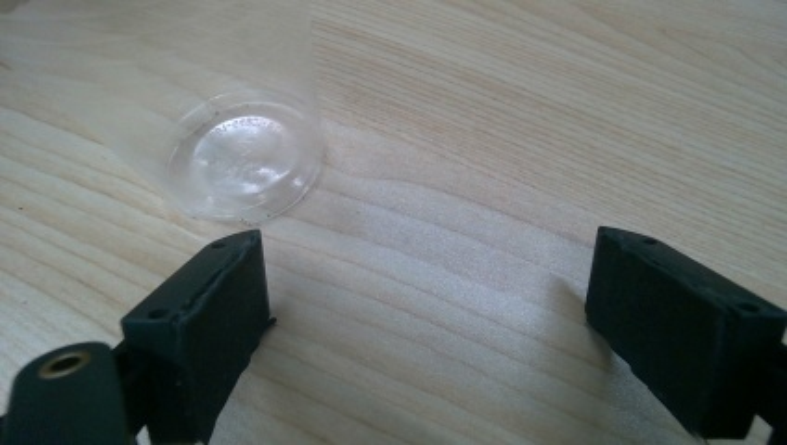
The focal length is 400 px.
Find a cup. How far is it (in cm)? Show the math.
Pixel: (171, 78)
Edge pixels: (47, 112), (318, 112)
Size in the image = 318 − 47 = 271 px
Physical size ≈ 9.1 cm
Depth = focal length × physical size ÷ size in the image = 400 × 9.1 ÷ 271 = 13.4 cm
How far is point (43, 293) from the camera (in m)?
0.103
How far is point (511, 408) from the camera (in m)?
0.092
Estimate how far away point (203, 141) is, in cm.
12.6
